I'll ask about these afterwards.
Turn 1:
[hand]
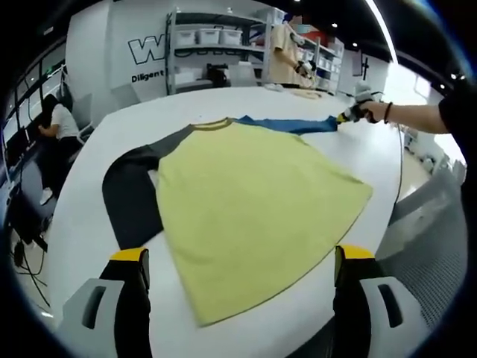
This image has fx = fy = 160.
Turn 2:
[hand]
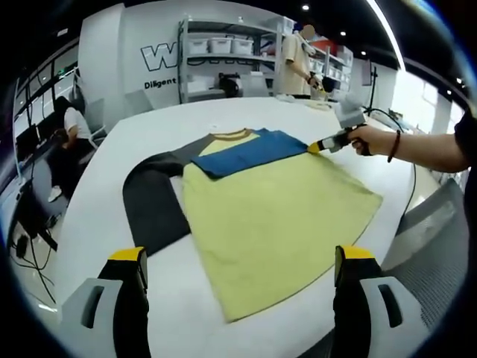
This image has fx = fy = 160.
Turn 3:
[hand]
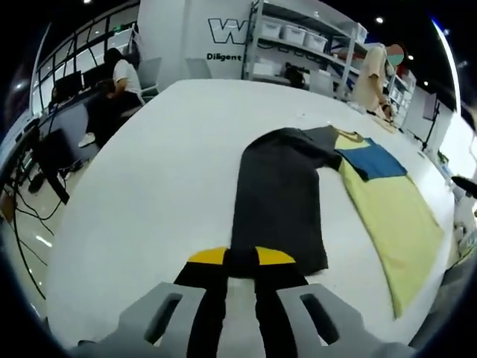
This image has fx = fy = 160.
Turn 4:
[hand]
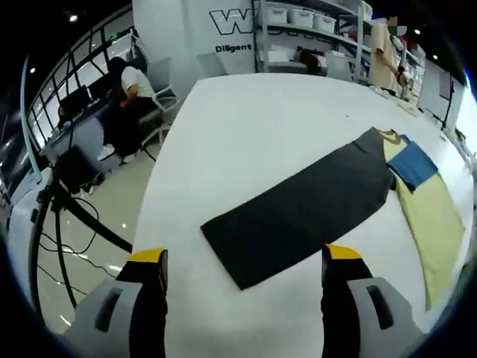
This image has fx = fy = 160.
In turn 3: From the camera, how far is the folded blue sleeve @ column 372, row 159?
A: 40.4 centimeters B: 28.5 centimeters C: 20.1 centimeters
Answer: B
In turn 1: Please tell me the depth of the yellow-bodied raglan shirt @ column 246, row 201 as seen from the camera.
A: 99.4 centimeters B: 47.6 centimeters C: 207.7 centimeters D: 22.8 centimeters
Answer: D
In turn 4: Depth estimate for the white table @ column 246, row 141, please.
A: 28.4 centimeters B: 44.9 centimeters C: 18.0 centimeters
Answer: A
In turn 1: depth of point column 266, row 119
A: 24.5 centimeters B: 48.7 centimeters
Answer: B
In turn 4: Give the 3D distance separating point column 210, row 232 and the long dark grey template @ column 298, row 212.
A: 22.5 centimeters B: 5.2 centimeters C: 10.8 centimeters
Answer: C
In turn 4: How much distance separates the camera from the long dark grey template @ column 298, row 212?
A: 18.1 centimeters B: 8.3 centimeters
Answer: A
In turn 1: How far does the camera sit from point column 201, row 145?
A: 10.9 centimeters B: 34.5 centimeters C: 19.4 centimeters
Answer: B
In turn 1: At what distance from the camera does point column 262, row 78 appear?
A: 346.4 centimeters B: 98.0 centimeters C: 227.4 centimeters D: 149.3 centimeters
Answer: C
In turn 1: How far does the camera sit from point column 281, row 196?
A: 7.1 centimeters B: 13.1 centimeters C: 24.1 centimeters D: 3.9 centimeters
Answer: C
